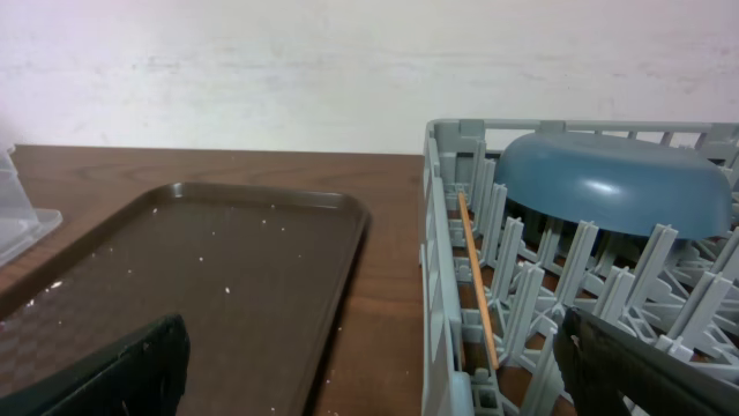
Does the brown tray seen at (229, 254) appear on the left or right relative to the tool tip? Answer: My answer: left.
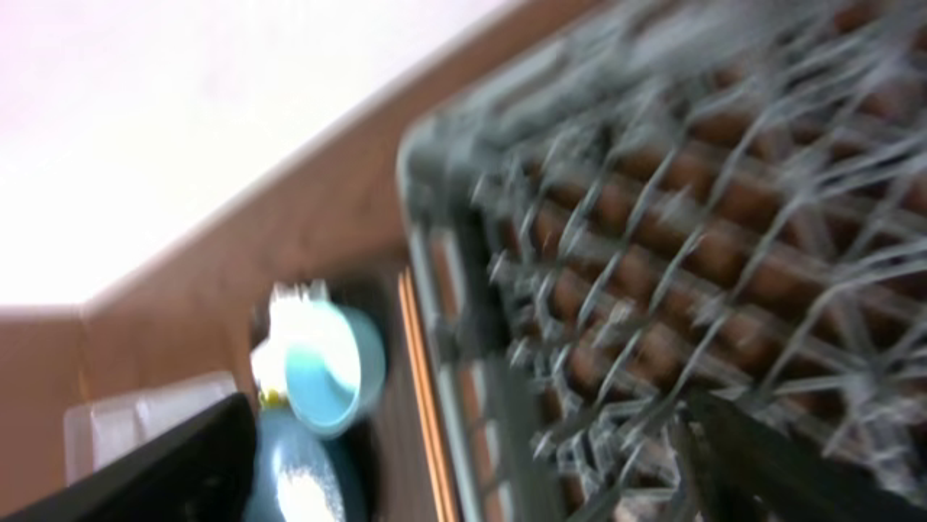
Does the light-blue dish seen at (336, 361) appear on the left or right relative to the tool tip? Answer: My answer: left.
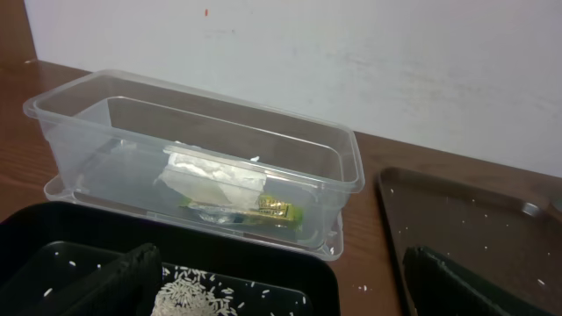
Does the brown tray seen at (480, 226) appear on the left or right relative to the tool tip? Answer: My answer: right.
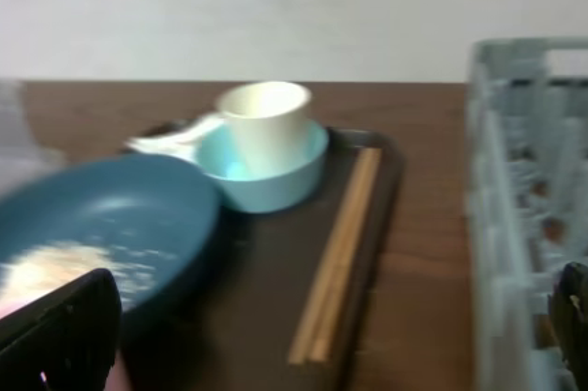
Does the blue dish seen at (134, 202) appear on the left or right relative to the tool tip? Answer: My answer: left.
